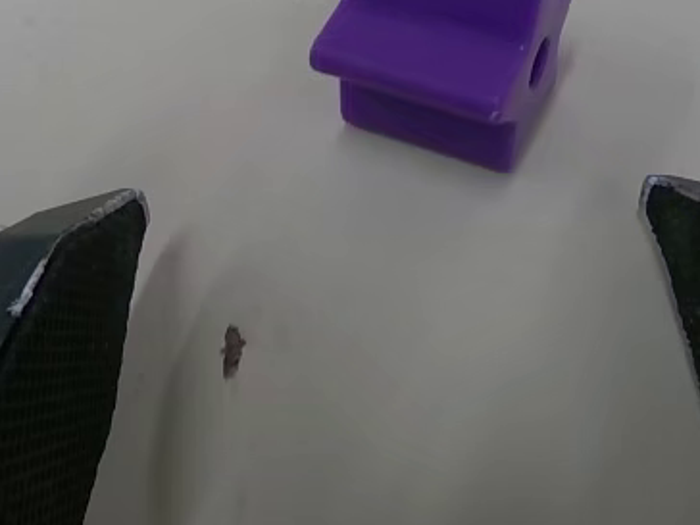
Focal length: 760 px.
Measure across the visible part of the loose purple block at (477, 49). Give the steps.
Physical span ≈ 3.5 cm
Opposite edges: (337, 4), (555, 74)
Span in pixels = √((555 − 337)² + (74 − 4)²) = 229 px
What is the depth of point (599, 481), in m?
0.09
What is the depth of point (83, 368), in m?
0.08
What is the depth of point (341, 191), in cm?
11.6
